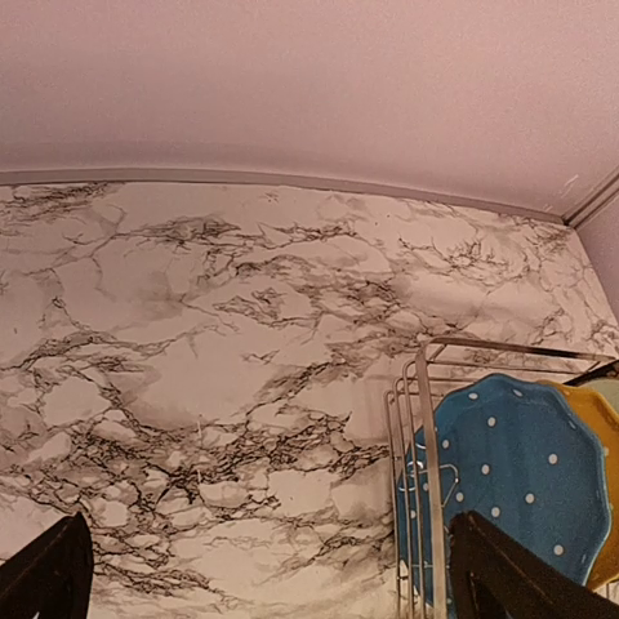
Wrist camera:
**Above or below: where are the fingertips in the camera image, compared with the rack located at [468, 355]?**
Below.

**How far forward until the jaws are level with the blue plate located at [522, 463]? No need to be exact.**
14cm.

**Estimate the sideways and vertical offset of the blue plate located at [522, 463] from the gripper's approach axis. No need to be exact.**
18cm to the right, 12cm down.

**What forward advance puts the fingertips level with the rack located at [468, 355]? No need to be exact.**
35cm.

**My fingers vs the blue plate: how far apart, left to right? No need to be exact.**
18cm to the right.

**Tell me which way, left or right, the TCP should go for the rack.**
Right.

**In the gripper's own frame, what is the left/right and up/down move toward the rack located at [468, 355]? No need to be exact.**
23cm to the right, 14cm down.

